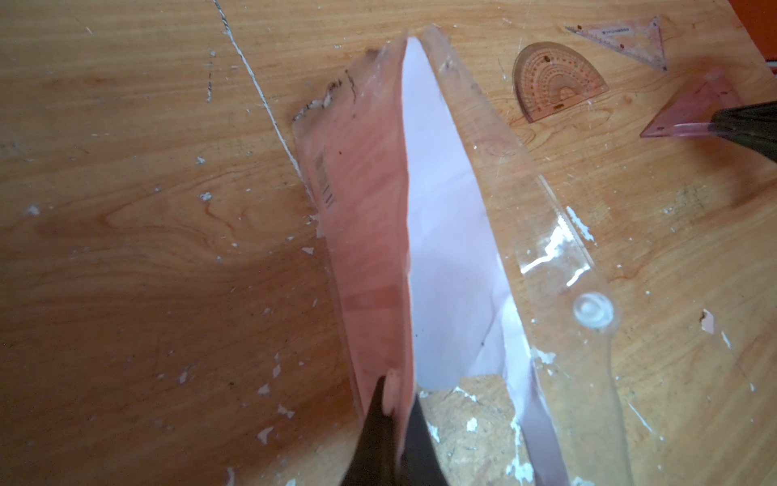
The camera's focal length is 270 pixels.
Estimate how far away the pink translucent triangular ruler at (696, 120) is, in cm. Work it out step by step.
Physical size ≈ 4.4 cm
Edge pixels: (677, 98), (708, 134)
Size in the image = √((708 − 677)² + (134 − 98)²) = 48 px
Distance = focal length × physical size ÷ size in the image = 270 × 4.4 ÷ 48 = 24.8 cm
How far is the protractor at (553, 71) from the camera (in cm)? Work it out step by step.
Physical size ≈ 5.8 cm
Edge pixels: (541, 42), (568, 107)
Size in the image = √((568 − 541)² + (107 − 42)²) = 70 px
Distance = focal length × physical size ÷ size in the image = 270 × 5.8 ÷ 70 = 22.4 cm
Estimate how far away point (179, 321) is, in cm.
12.0
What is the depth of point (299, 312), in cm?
13.3
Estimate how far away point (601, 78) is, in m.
0.23
